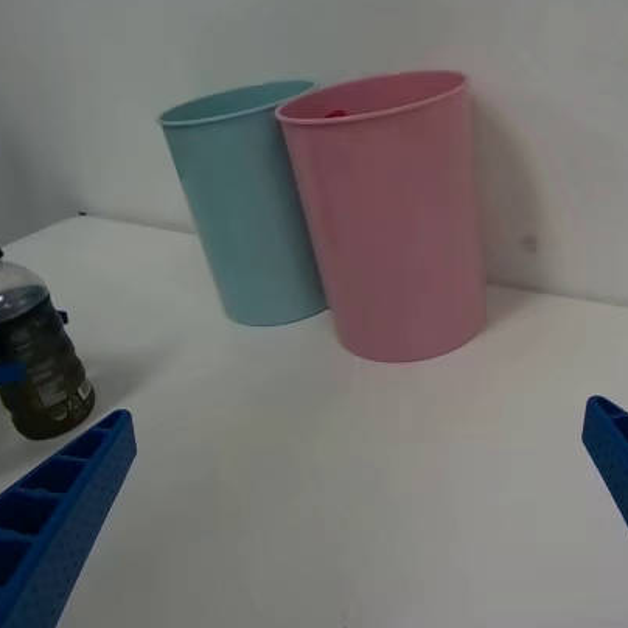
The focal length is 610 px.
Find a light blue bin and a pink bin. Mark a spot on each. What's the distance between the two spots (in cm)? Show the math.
Light blue bin: pixel (247, 204), depth ≈ 57.2 cm
Pink bin: pixel (390, 212), depth ≈ 47.1 cm
Gap in the image plane ≈ 12.8 cm
Depth gap = 57.2 − 47.1 = 10.1 cm
Distance = √(gap in the image plane² + depth gap²) = √(12.8² + 10.1²) = 16.3 cm
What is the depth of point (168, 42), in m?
0.76
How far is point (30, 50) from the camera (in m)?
0.96
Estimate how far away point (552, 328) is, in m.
0.54
